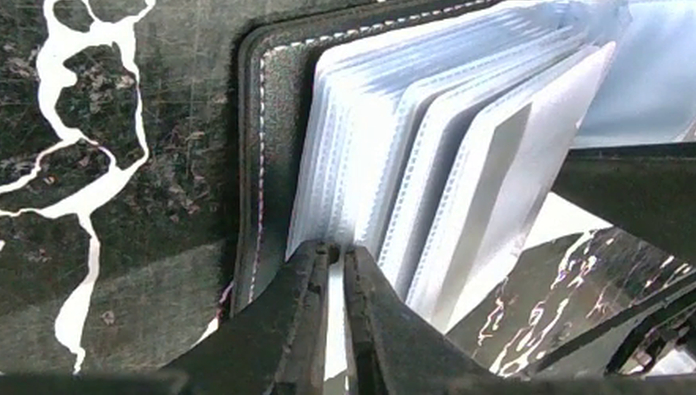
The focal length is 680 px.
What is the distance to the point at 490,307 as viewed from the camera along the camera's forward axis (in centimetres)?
27.7

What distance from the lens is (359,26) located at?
12.7cm

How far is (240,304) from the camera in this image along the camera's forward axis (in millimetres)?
166

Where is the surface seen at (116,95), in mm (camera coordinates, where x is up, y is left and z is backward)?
(17, 38, -110)

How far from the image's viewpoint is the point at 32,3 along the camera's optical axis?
0.301ft

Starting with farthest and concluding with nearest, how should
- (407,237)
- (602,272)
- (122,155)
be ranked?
(602,272)
(407,237)
(122,155)

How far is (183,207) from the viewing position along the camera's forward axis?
0.136m

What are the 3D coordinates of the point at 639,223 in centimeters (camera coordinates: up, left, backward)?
(-0.7, -8.3, -19.3)

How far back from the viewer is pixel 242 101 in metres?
0.125

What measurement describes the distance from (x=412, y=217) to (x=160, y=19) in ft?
0.203

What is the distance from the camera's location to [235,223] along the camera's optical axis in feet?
0.488

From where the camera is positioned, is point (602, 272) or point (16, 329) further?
point (602, 272)

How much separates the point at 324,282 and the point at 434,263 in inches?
1.22

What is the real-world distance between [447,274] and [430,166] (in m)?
0.040

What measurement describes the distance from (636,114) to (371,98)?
10.4 cm

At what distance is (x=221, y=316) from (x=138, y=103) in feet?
0.239

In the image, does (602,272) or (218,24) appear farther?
(602,272)

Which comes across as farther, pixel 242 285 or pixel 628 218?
pixel 628 218

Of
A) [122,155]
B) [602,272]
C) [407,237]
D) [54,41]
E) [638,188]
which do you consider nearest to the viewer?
[54,41]

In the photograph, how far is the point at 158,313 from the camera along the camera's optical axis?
0.155 m

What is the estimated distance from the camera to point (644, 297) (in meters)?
0.438

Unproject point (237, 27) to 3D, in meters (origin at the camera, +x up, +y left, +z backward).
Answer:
(0.029, 0.019, -0.114)

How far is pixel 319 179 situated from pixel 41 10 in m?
0.061
